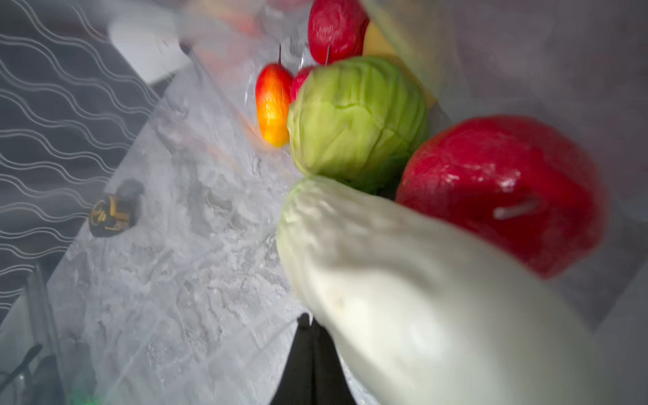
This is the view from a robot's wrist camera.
### What's the as-the-crow-flies distance from the point at (203, 159) to the point at (248, 173)?
A. 0.060 metres
B. 0.092 metres
B. 0.092 metres

### What's the as-the-crow-flies distance from the point at (259, 185) to the point at (251, 33)?
A. 0.155 metres
B. 0.251 metres
B. 0.251 metres

### What's the as-the-crow-flies distance from the point at (211, 371) to the point at (108, 340)?
A. 0.197 metres
B. 0.129 metres
A. 0.197 metres

### Where along the depth axis is the point at (108, 340), counting from the camera?
A. 0.502 metres
B. 0.318 metres
B. 0.318 metres

### hey which is further back, the point at (203, 159) or the point at (211, 371)
A. the point at (211, 371)
B. the point at (203, 159)
B. the point at (203, 159)

### what is distance of the point at (259, 185) to the camera
A. 0.754 metres
B. 0.459 metres
C. 0.170 metres
D. 0.279 metres
D. 0.279 metres

